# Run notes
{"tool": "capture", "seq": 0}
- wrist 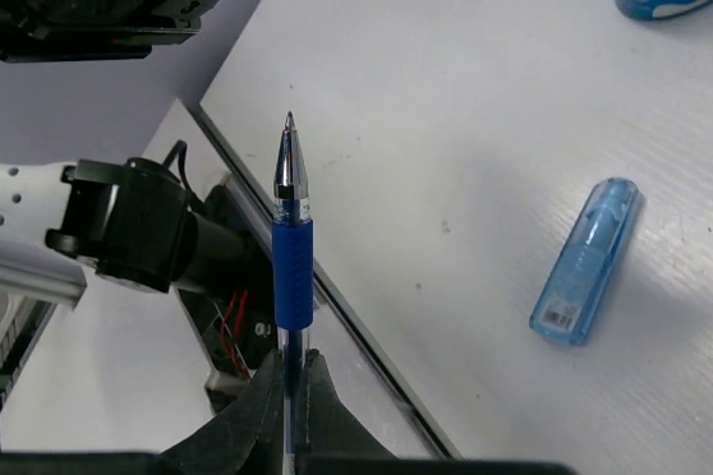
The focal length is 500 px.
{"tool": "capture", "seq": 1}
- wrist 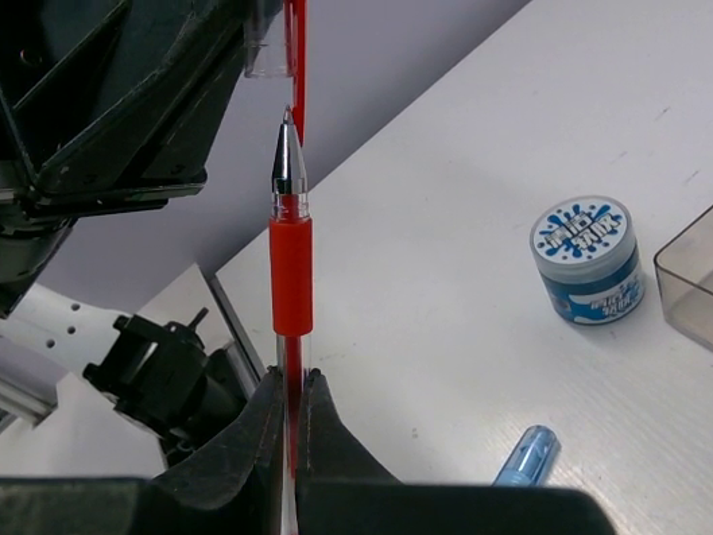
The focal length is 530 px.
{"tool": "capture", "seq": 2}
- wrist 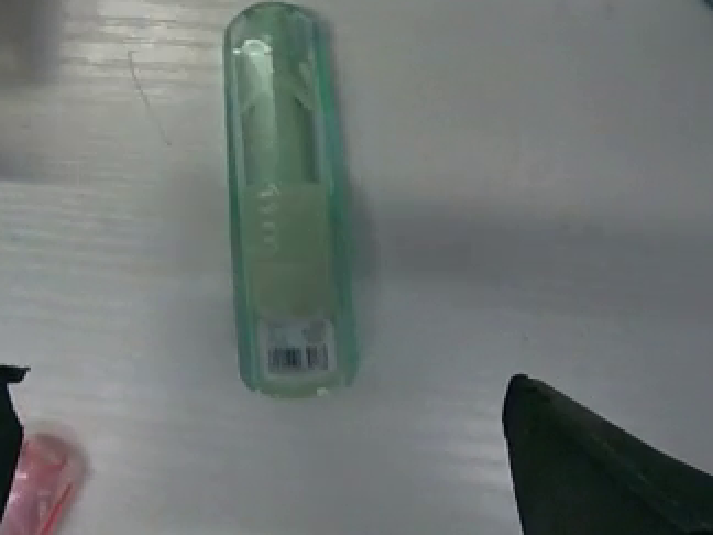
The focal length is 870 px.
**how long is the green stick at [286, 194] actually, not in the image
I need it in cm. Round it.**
Around 9 cm

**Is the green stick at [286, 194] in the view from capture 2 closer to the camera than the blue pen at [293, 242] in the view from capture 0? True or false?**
False

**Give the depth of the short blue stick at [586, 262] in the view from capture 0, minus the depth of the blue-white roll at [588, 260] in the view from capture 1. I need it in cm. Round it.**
-10 cm

